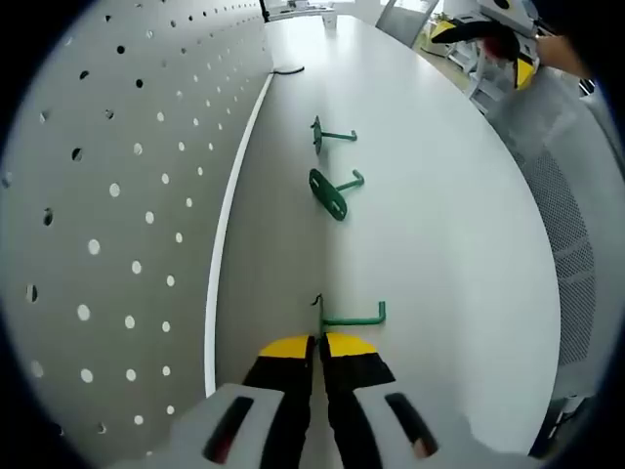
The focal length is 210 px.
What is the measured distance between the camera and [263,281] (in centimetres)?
14.0

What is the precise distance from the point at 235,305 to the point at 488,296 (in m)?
0.196

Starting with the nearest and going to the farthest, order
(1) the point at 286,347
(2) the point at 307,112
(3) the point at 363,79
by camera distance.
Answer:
(1) the point at 286,347 < (2) the point at 307,112 < (3) the point at 363,79

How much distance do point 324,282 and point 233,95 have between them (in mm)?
194

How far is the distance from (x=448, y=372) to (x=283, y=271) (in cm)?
14.3

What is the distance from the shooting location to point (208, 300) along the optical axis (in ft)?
0.429

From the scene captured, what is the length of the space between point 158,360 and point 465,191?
0.262 metres

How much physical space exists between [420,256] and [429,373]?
0.086 m

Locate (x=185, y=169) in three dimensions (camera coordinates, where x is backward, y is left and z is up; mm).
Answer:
(-106, 82, 44)

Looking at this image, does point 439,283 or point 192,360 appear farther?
point 439,283

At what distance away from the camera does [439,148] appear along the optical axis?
0.582 feet

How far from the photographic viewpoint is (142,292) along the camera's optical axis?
0.230 ft

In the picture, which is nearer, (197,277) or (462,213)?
(197,277)

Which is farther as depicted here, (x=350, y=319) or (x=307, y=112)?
(x=307, y=112)

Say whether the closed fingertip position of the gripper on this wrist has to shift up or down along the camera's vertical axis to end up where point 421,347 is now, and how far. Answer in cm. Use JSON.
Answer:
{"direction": "down", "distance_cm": 2.2}

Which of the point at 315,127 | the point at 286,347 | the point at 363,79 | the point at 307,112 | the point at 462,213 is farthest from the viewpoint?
the point at 363,79

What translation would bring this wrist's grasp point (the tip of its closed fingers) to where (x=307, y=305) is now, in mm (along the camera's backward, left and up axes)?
(-7, 3, 7)

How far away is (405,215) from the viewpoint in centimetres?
15.0

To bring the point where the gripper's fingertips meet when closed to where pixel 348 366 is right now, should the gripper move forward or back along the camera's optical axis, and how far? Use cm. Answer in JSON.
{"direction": "back", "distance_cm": 5.5}

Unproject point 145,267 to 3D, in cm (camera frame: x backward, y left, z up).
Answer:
(-7.4, 8.2, -1.4)

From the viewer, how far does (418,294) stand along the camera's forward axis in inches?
4.97

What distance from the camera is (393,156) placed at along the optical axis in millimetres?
175

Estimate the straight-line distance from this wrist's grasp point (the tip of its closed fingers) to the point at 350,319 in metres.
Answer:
0.025

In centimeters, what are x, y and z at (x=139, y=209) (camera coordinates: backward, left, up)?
(-7.1, 8.3, 1.4)

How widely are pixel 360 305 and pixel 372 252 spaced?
38mm

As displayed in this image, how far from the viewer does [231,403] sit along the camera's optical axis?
1.81 inches

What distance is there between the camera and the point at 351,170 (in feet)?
0.562
